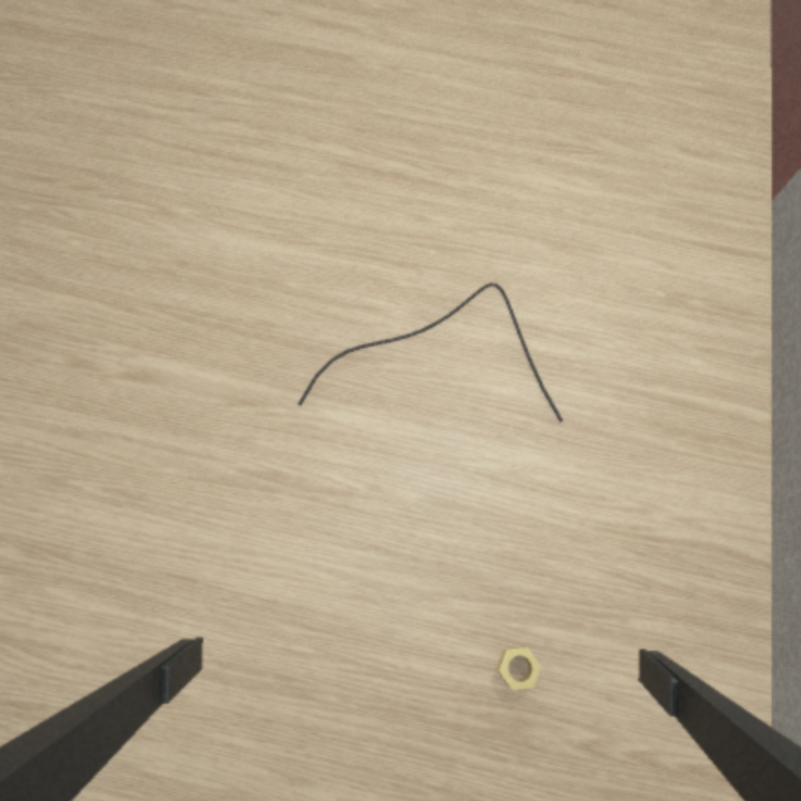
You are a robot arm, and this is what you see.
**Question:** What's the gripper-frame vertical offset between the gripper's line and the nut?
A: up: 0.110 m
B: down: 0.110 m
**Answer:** B: down: 0.110 m

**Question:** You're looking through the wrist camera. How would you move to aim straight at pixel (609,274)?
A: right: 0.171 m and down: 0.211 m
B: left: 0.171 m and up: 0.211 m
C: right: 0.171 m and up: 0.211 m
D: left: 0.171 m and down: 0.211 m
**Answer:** C: right: 0.171 m and up: 0.211 m

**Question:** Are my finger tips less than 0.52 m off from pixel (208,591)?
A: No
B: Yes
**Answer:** B: Yes

